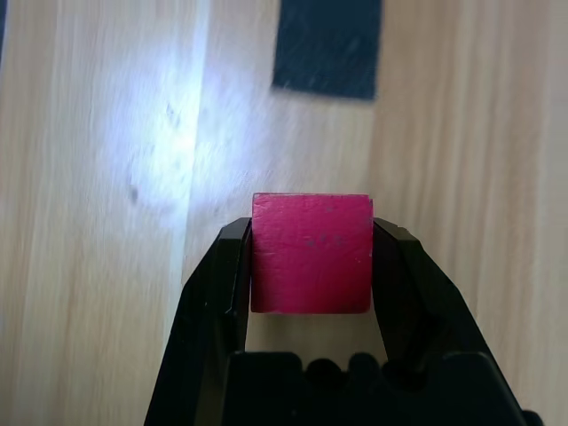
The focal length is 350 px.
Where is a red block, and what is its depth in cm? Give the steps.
Location: (312, 239)
Edge pixels: (311, 312), (312, 194)
Apparent span = √((312 − 311)² + (312 − 194)²) = 118 px
Actual span ≈ 4.0 cm
Distance = focal length × actual span / apparent span = 350 × 4.0 / 118 = 11.9 cm
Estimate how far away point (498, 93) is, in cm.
16.4
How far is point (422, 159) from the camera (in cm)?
16.3
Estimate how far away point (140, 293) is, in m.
0.156
